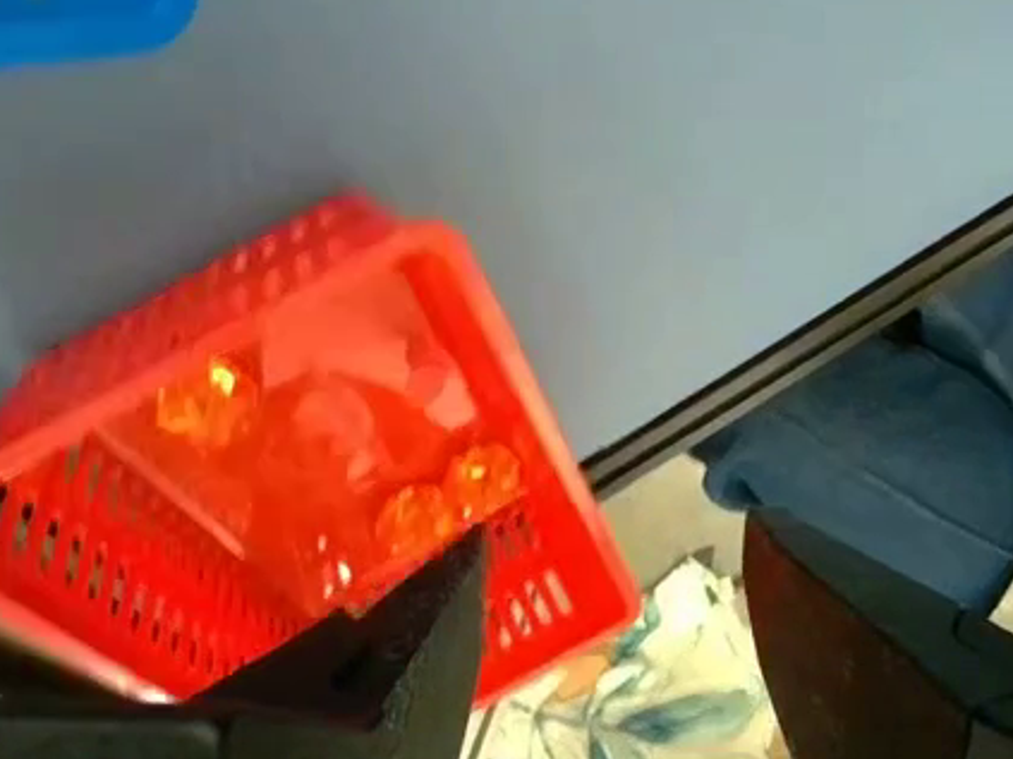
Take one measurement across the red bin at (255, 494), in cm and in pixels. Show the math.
Real size ~ 11.3 cm
Opposite edges: (48, 647), (532, 381)
Size in the image = sqrt((532 - 48)**2 + (647 - 381)**2) = 552 px
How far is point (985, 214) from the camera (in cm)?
26.7
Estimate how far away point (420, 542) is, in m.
0.246
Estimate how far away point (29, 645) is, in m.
0.235
